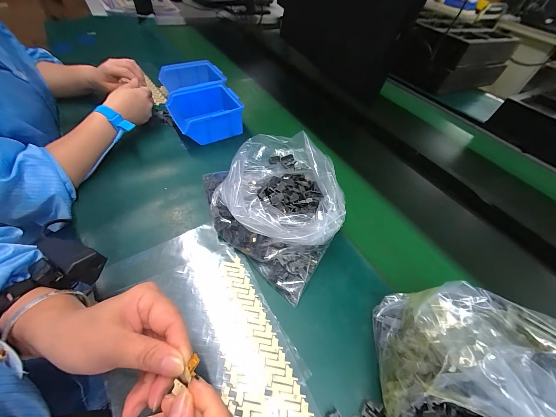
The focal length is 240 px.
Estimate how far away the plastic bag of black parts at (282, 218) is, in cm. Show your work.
Edges: (205, 175), (312, 275)
Actual size ≈ 22.1 cm
Size in the image = √((312 - 205)² + (275 - 175)²) = 146 px
Depth = focal length · actual size / size in the image = 240 · 22.1 / 146 = 36.3 cm
